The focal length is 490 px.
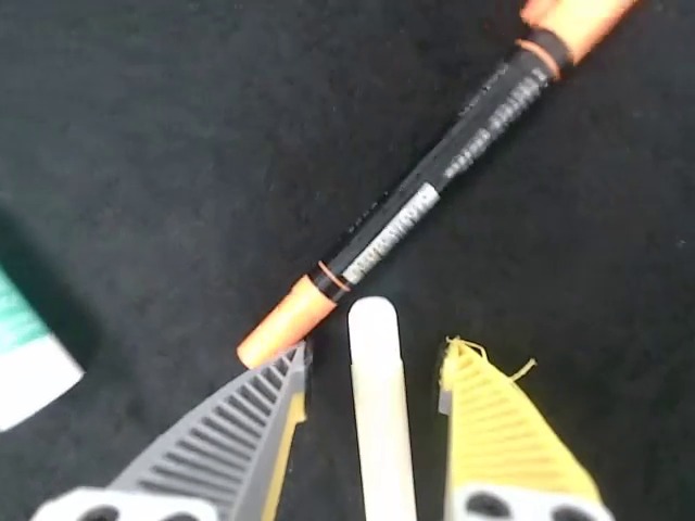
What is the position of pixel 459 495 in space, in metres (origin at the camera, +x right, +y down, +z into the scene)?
(0.020, 0.038, 0.078)

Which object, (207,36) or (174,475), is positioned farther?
(207,36)

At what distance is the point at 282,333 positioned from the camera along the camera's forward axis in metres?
0.121

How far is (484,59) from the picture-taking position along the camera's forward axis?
4.45 inches

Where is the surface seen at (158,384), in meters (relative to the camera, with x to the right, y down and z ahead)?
(-0.045, 0.032, 0.125)

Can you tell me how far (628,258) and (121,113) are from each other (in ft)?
0.413

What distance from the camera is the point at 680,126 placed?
114 millimetres

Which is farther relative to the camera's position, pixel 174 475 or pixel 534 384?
pixel 534 384

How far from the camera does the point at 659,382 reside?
121mm

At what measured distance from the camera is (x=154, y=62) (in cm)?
11.7

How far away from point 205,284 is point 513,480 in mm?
78

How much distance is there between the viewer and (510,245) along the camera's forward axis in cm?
11.9

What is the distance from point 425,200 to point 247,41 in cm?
5.5

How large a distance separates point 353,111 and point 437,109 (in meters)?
0.019

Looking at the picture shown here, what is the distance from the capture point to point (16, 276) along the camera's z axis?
0.411 ft

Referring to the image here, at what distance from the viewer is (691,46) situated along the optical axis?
11.1 cm

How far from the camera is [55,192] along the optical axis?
0.403ft

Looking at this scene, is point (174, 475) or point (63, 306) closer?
point (174, 475)

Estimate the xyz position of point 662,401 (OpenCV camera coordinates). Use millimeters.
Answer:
(81, 36, 122)

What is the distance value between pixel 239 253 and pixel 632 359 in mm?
100

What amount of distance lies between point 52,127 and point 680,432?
6.76 inches
